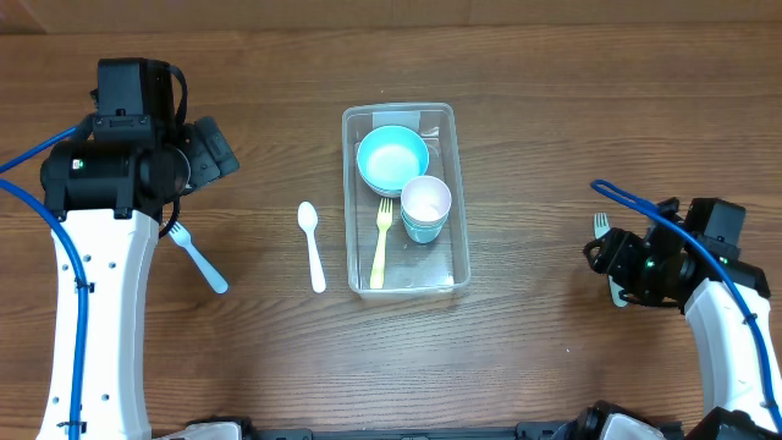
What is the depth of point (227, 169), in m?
0.632
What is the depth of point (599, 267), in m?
0.773
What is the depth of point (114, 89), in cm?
47.1
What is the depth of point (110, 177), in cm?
41.8
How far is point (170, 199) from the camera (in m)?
0.604
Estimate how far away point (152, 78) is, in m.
0.493
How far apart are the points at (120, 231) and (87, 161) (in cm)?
6.2
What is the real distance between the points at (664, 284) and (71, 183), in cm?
64.3
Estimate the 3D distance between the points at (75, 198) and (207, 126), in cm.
23.5
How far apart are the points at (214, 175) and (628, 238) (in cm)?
53.7
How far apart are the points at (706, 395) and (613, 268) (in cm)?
26.8
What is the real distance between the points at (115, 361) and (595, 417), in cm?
57.2
